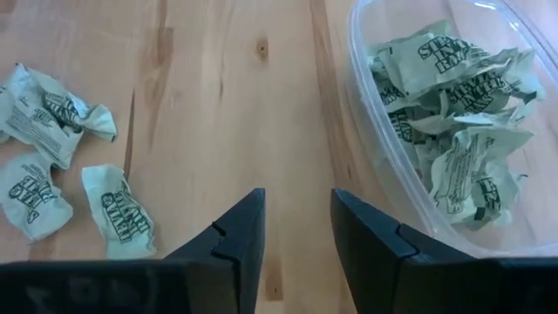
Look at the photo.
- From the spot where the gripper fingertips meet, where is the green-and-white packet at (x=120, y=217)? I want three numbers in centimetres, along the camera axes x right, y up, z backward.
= (-9.2, -1.3, -3.7)
